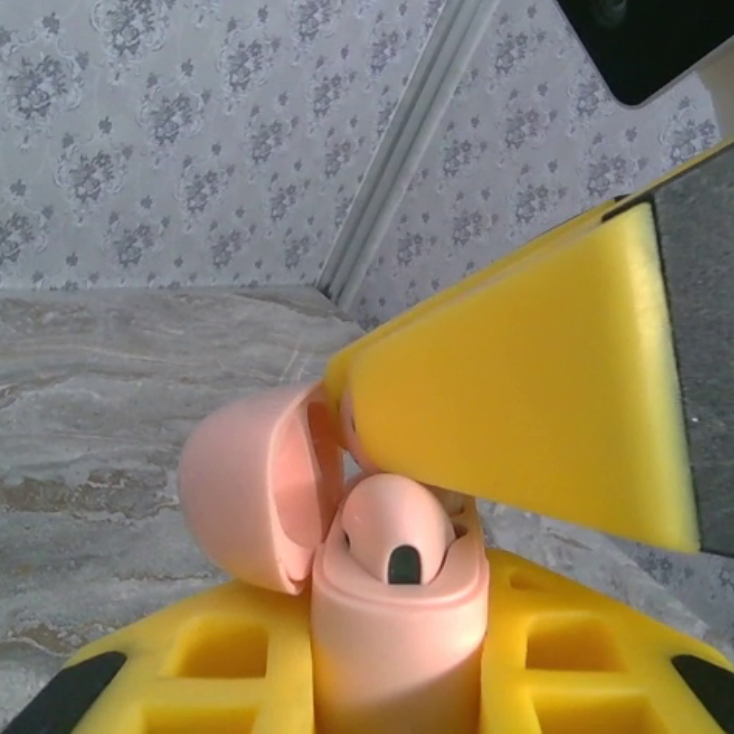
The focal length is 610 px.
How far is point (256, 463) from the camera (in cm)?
6.0
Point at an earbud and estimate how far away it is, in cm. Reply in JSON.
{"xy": [398, 525], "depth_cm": 6.0}
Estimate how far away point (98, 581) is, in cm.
33.0
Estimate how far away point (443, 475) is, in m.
0.063
